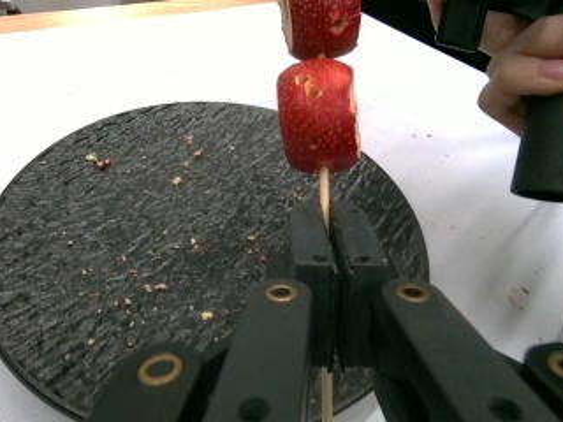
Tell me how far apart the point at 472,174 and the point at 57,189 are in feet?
0.912

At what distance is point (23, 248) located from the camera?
0.539ft

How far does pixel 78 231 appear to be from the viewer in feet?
0.597

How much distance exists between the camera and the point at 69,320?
0.485 ft

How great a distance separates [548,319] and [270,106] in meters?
0.239

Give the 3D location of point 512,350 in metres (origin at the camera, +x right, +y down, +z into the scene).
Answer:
(0.115, 0.069, 0.187)

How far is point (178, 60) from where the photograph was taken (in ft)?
1.143

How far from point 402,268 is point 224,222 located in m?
0.095

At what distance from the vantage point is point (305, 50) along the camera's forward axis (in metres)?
0.098

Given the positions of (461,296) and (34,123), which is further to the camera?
(34,123)

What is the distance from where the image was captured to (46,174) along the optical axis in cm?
19.5

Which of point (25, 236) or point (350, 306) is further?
point (25, 236)

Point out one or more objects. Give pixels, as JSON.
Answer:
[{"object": "wooden skewer", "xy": [324, 194]}]

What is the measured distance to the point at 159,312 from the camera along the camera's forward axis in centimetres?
16.2

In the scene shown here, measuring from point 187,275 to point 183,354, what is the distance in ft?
0.400

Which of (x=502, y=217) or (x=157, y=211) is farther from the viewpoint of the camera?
(x=502, y=217)

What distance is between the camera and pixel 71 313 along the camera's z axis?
15.0 cm

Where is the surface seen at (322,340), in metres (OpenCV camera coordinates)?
(0.009, 0.027, 0.079)
